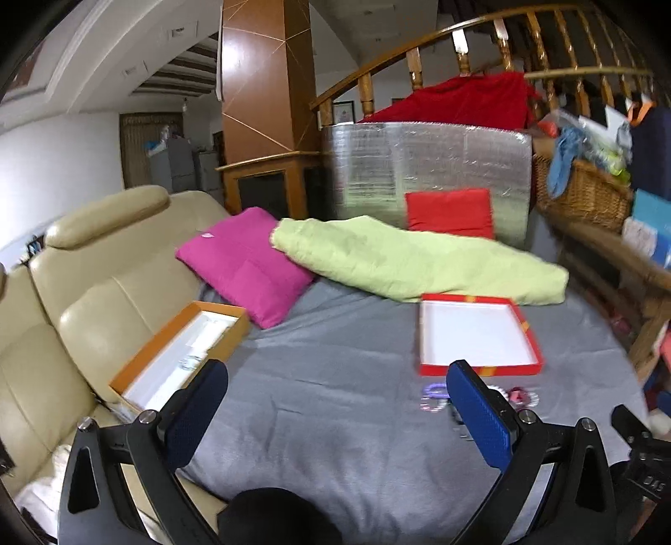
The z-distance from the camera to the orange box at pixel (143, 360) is 46.9 centimetres.
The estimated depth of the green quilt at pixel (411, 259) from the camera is 70.2 centimetres.
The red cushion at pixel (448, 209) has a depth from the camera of 103.5 centimetres.
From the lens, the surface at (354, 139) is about 106.7 centimetres away.
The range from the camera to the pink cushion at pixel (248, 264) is 68.4 centimetres.
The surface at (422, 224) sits 110.0 centimetres from the camera.
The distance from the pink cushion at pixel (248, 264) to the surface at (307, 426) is 46.5 centimetres.
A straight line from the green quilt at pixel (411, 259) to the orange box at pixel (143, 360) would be 75.4 centimetres long.
